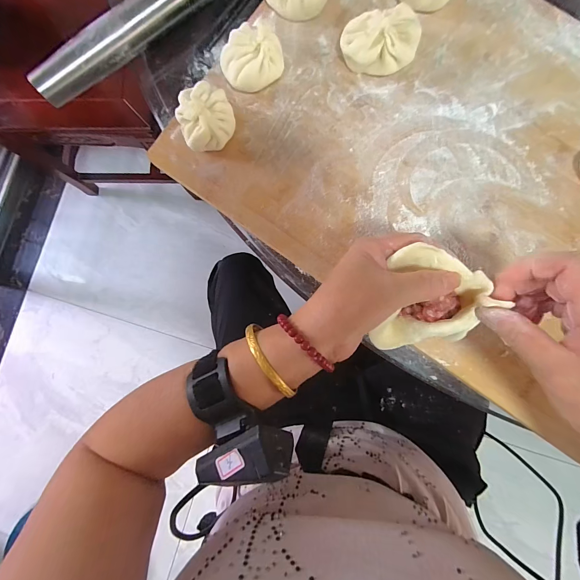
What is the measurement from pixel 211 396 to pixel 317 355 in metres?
0.079

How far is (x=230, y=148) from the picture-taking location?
0.974ft

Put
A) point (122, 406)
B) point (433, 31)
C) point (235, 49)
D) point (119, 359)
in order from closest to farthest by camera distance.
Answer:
point (122, 406), point (235, 49), point (433, 31), point (119, 359)

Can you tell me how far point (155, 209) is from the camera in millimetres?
1160

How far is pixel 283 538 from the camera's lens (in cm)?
21.6

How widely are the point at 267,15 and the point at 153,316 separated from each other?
3.264 feet

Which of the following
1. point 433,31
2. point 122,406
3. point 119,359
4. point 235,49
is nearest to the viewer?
point 122,406

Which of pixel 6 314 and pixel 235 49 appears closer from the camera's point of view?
pixel 235 49

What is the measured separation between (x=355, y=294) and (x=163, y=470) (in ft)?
0.623

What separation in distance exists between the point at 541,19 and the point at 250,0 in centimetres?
29.0

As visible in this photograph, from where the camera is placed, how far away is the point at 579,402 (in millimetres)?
166

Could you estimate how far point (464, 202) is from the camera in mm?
285

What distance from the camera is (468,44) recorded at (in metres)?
0.298

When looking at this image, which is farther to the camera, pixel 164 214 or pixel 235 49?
pixel 164 214

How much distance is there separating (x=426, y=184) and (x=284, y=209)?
0.135 meters

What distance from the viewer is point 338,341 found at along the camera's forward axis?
0.632 ft

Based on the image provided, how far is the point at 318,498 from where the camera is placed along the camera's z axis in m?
0.266

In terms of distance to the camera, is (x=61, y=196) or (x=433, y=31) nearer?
(x=433, y=31)

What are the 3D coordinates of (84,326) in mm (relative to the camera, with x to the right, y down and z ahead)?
(-736, 131, 1096)

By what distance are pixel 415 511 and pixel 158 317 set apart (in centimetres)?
103.1

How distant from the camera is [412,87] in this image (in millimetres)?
296

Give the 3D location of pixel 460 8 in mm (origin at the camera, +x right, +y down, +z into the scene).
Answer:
(168, -277, 302)

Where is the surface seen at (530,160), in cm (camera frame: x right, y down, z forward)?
(22.4, -12.1, 28.6)
